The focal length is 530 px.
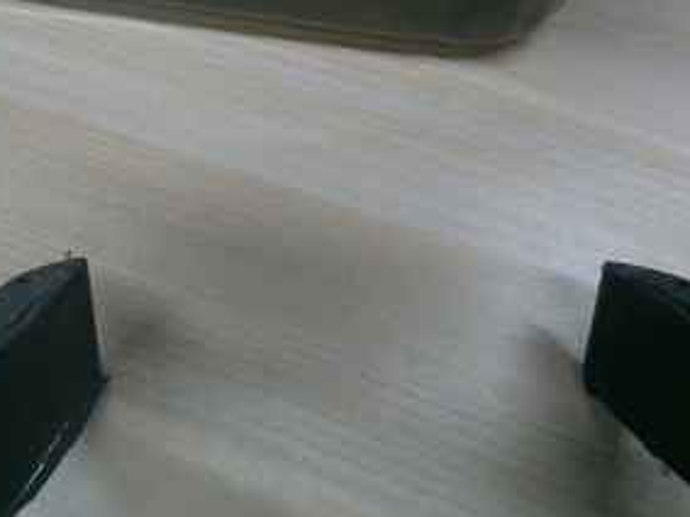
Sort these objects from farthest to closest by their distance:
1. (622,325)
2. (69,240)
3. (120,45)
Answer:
(120,45)
(69,240)
(622,325)

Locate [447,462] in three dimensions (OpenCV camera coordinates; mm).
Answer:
(17, 35, 93)

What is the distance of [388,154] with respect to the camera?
121 mm

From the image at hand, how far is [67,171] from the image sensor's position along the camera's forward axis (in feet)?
0.370

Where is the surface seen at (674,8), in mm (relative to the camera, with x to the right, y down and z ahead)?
(87, -67, 149)

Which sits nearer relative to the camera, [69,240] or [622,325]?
[622,325]

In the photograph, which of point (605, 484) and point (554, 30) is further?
point (554, 30)

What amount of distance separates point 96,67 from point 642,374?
13.2 cm

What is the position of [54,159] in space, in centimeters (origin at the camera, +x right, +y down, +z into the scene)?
(-6.6, -2.3, 11.4)

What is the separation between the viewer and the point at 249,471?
8.9 centimetres

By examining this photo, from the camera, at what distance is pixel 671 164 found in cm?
12.5

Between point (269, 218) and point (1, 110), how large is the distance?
7.3 cm

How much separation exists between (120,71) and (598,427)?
0.425 feet

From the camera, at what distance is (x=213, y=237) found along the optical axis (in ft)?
0.356

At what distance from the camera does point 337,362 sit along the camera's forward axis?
99mm

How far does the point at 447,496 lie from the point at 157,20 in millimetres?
131

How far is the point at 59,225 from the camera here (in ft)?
0.351

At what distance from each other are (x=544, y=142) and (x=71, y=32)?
12.2 cm

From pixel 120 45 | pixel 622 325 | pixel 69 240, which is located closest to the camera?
pixel 622 325

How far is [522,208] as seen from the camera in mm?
117

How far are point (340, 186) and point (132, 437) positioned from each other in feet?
0.212

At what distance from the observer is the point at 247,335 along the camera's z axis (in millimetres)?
100

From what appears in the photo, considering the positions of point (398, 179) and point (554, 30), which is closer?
point (398, 179)
